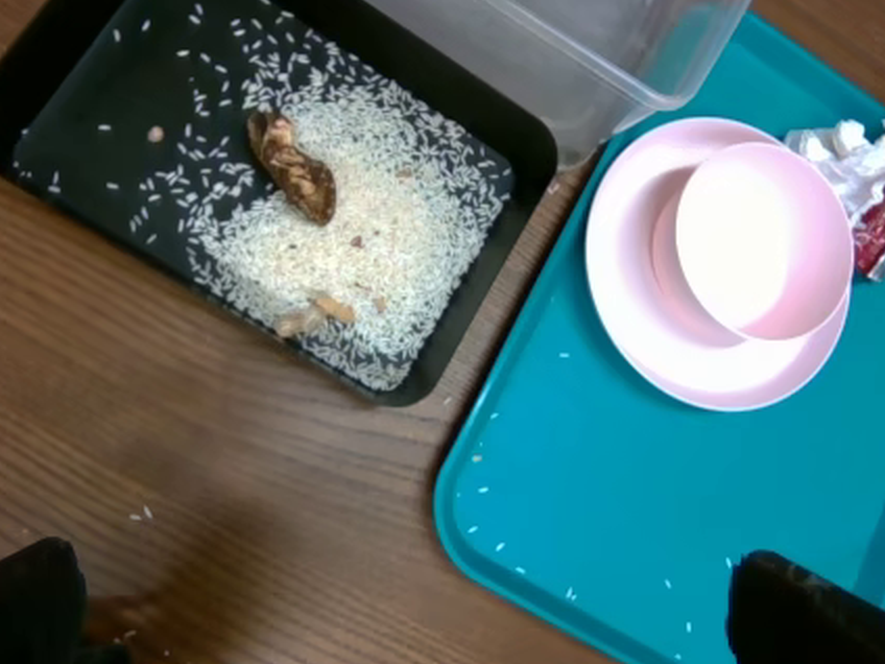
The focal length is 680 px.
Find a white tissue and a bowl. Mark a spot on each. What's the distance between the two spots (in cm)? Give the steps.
White tissue: pixel (858, 166), depth ≈ 42.4 cm
Bowl: pixel (762, 220), depth ≈ 43.2 cm
Offset across the image ≈ 6.6 cm
Depth offset = 43.2 - 42.4 = 0.8 cm
Distance = √(offset across the image² + depth offset²) = √(6.6² + 0.8²) = 6.6 cm
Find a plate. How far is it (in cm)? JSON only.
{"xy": [725, 376], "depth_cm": 42.0}
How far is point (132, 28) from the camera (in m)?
0.38
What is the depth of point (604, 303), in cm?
40.8
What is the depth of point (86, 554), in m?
0.35
